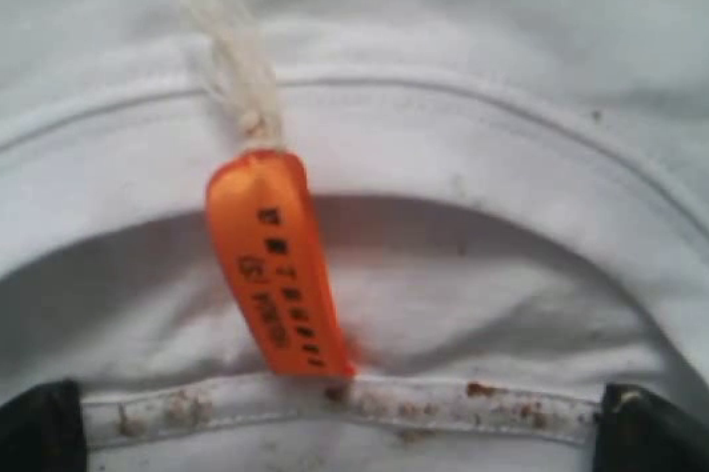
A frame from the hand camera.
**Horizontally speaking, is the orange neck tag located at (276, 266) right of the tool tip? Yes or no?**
no

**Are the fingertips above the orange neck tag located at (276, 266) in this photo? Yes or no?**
no

